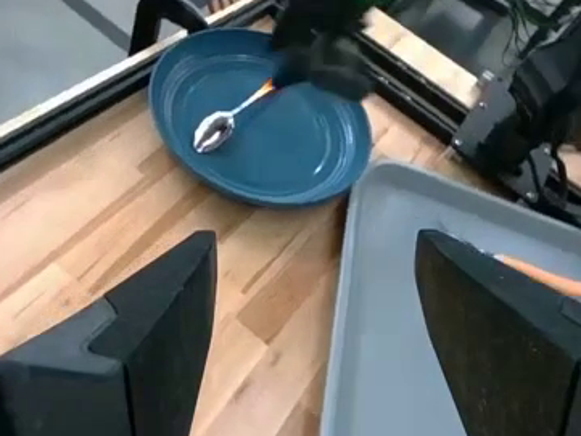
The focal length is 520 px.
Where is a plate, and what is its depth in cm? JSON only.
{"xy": [292, 160], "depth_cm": 57.9}
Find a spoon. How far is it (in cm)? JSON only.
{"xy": [213, 134], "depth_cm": 55.7}
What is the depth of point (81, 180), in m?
0.483
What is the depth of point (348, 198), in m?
0.572
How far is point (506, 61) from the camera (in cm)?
251.5
